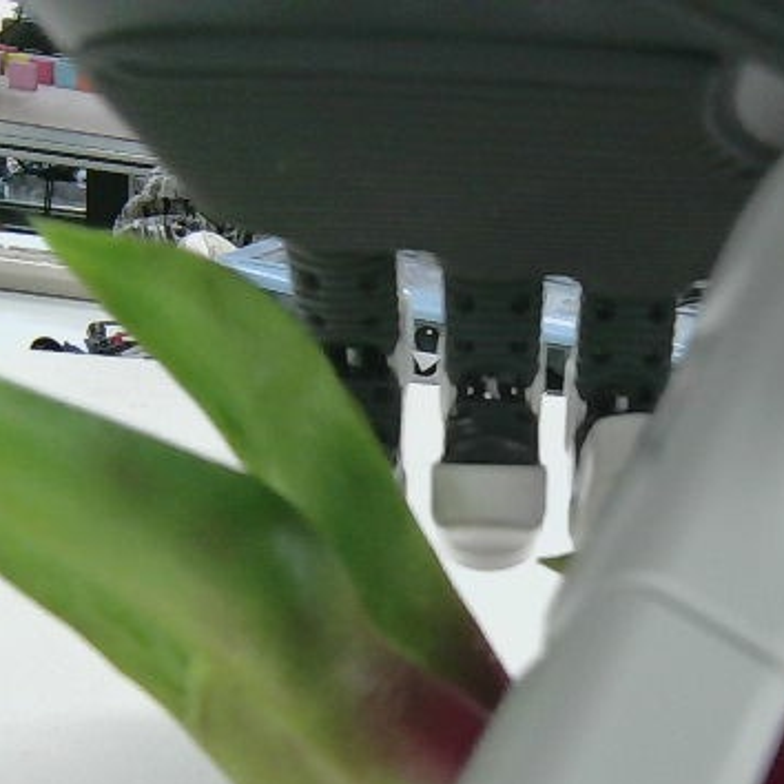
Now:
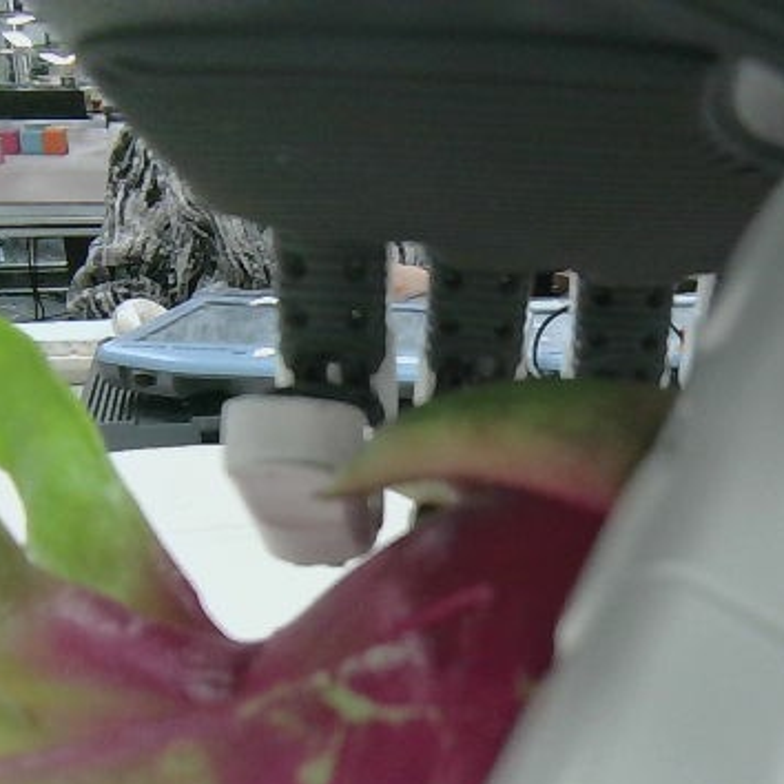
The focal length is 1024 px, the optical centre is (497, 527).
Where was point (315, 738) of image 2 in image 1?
moved
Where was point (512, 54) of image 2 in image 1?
moved
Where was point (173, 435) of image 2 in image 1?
hidden
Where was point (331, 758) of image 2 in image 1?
moved
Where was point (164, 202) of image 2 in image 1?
hidden
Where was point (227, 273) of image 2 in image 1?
hidden
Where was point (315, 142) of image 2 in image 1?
on the gripper
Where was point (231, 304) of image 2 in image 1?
hidden
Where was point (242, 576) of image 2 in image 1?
hidden
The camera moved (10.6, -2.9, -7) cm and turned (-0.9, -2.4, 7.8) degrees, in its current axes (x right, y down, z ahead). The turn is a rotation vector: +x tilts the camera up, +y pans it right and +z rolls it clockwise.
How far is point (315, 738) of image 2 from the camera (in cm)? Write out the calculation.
Same point in image 1: it moved, so can't triangulate
Estimated depth ≈ 9.1 cm
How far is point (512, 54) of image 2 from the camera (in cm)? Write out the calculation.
Same point in image 1: it moved, so can't triangulate
Estimated depth ≈ 7.3 cm
